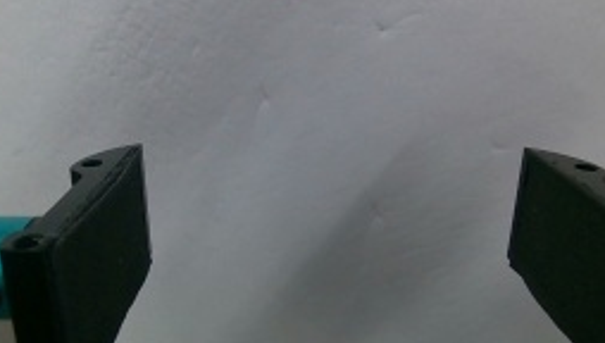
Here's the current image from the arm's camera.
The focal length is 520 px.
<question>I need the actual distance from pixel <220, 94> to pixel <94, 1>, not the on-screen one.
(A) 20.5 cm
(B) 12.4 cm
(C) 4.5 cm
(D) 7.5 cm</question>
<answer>(C) 4.5 cm</answer>
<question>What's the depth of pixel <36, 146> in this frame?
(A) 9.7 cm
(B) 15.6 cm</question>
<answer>(B) 15.6 cm</answer>
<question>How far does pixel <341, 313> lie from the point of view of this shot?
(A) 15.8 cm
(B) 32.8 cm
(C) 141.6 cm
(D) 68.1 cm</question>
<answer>(A) 15.8 cm</answer>
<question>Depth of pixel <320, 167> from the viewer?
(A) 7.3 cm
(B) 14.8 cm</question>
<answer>(B) 14.8 cm</answer>
